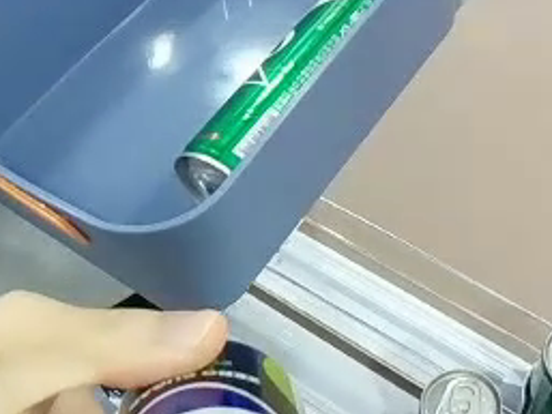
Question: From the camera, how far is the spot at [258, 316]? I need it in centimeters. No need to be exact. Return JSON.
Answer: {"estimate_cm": 66}

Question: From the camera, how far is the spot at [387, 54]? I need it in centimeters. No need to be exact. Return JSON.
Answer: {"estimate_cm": 36}

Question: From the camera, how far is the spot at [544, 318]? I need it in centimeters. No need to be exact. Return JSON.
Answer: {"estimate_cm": 63}

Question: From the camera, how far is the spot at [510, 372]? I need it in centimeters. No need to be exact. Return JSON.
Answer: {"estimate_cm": 60}

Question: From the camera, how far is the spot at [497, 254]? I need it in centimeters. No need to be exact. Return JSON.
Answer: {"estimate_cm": 67}

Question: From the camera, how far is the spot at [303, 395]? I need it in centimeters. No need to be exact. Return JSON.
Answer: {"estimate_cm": 62}

